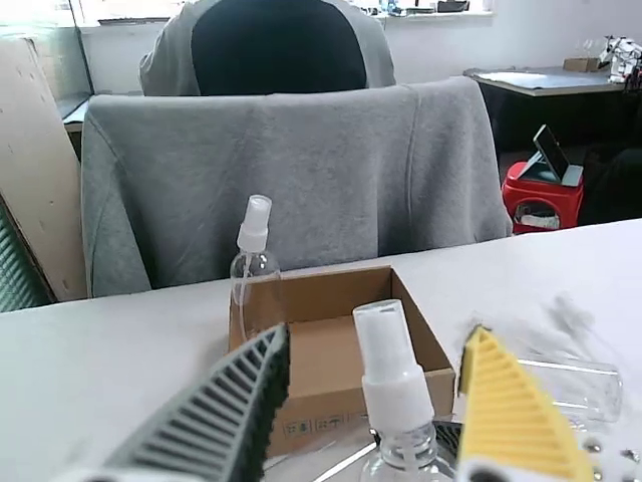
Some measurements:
[request] Need depth of the spot at pixel x=358, y=240 from the camera.
[reply] The camera is 551 millimetres from the spot at pixel x=358, y=240.
[request] Need depth of the spot at pixel x=588, y=34 from the camera.
[reply] The camera is 2096 millimetres from the spot at pixel x=588, y=34.
[request] Need depth of the spot at pixel x=512, y=306 from the camera.
[reply] The camera is 446 millimetres from the spot at pixel x=512, y=306.
